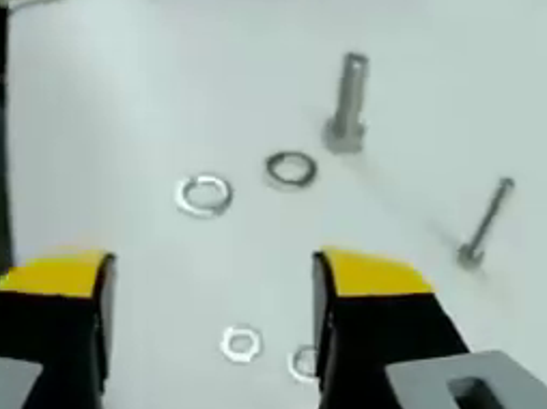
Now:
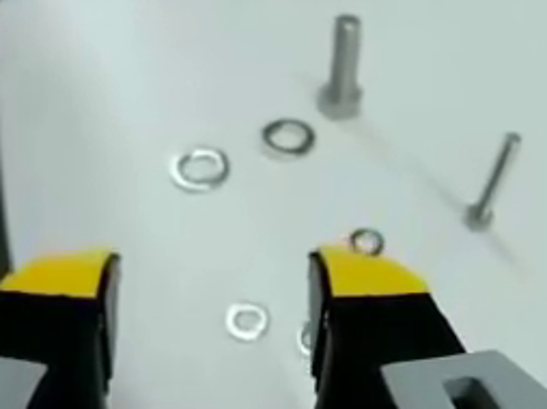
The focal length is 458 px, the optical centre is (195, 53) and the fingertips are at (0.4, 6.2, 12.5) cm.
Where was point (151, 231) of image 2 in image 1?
[154, 250]
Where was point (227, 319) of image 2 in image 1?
[222, 342]
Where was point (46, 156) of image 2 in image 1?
[54, 172]
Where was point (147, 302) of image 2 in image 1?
[146, 317]
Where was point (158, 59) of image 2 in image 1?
[168, 84]
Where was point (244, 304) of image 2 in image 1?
[239, 328]
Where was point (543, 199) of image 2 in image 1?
[538, 238]
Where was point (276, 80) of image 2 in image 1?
[283, 112]
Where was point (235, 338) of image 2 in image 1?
[229, 360]
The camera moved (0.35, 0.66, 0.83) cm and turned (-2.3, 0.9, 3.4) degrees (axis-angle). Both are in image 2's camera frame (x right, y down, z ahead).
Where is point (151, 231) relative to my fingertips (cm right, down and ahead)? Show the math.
Same point in image 1: (154, 250)
Lens distortion: too large to triangulate
Estimated depth ≈ 22.6 cm
Right of the camera ≈ -2.3 cm
Down from the camera ≈ 9.3 cm
From the fingertips = (right, down, depth) − fingertips = (-2.3, 9.3, 22.6) − (0.4, 6.2, 12.5) = (-2.7, 3.1, 10.1) cm
Is that point where the fingertips would close? no
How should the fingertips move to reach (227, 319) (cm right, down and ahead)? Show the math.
Same point in image 1: (222, 342)
Lens distortion: too large to triangulate
Estimated depth ≈ 17.8 cm
Right of the camera ≈ 1.4 cm
Down from the camera ≈ 11.8 cm
From the fingertips = (right, down, depth) − fingertips = (1.4, 11.8, 17.8) − (0.4, 6.2, 12.5) = (1.0, 5.6, 5.3) cm
Is that point where the fingertips would close? no
